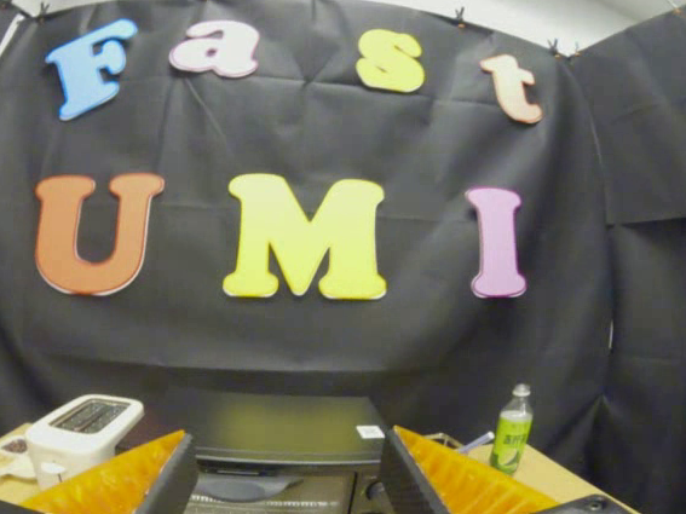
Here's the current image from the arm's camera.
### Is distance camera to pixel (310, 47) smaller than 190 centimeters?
yes

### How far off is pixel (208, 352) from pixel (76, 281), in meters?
0.342 meters

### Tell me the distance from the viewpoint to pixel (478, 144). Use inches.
38.6 inches

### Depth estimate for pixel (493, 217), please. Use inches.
36.1 inches

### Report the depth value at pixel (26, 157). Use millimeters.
736 millimeters

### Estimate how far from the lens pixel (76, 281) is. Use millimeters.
703 millimeters

